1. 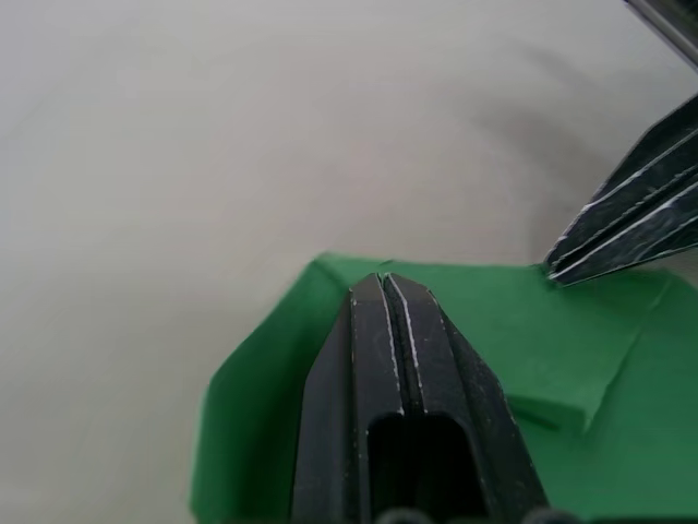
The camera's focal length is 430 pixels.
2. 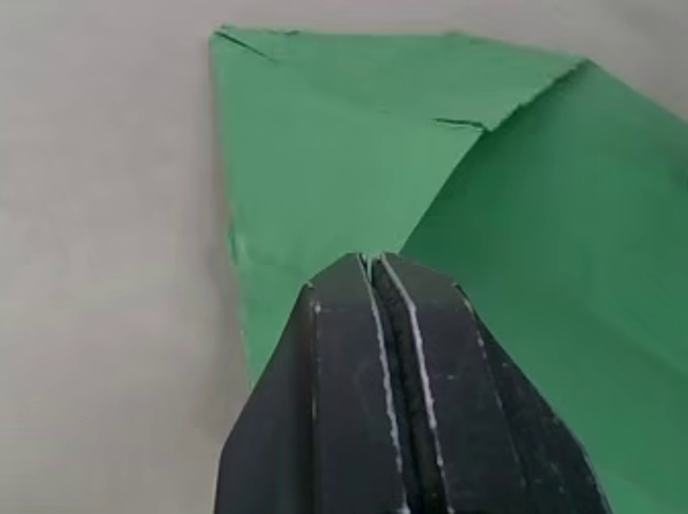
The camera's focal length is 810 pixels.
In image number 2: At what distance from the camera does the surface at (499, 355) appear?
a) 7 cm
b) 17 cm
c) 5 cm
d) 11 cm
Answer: a
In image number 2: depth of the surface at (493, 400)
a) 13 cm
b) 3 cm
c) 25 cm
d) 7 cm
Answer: d
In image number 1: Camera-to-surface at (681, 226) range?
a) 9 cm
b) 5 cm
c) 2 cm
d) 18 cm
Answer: a
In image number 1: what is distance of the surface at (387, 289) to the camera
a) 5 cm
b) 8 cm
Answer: b
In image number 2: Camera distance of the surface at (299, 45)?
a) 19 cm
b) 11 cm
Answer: a
